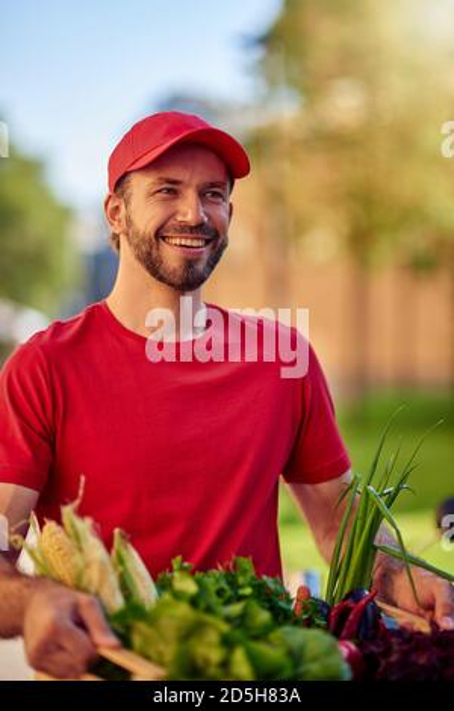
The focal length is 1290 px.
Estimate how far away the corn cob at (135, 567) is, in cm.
207.6
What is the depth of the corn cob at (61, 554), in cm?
206.4
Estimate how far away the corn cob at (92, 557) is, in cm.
203.1
